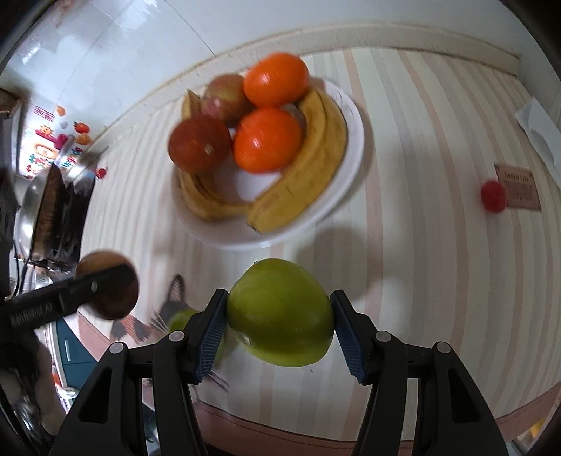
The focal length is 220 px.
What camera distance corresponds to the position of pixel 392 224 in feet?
0.533

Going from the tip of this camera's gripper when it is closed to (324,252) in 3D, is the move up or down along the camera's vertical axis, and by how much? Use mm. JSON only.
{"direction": "up", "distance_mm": 25}

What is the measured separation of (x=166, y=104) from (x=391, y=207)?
1.459ft

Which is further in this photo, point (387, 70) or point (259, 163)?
point (387, 70)

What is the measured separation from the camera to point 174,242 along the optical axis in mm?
245

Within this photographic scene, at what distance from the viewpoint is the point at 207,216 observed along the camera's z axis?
19.4cm

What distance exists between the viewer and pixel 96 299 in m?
0.115

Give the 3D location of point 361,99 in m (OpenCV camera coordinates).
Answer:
(0.093, -0.155, 0.194)

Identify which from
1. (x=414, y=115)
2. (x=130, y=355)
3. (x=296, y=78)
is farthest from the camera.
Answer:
(x=414, y=115)

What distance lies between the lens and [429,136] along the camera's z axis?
0.525 feet

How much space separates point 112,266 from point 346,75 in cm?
32.1

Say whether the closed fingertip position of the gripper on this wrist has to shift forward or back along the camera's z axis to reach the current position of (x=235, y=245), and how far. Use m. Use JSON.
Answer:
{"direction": "forward", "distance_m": 0.043}

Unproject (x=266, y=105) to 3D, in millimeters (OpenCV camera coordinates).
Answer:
(-11, -117, 165)

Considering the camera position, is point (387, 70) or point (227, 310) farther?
point (387, 70)

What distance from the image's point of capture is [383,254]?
0.161m

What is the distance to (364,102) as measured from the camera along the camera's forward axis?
0.629ft

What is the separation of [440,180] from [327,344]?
17.1cm

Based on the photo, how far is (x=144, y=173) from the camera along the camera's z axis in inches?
12.19

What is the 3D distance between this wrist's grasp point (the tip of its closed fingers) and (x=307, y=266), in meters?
0.059

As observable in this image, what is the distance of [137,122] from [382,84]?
0.502 m

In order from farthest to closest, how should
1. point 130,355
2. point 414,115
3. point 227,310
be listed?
1. point 414,115
2. point 227,310
3. point 130,355

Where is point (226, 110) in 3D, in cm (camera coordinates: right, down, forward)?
(-5.1, -12.7, 18.4)

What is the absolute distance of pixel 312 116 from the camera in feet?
0.540

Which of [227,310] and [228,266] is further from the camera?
[228,266]

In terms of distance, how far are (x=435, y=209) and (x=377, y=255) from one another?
0.223ft

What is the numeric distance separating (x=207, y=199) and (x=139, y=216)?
185 millimetres

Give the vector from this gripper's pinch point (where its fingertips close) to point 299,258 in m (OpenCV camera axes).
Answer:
(0.017, -0.019, 0.057)
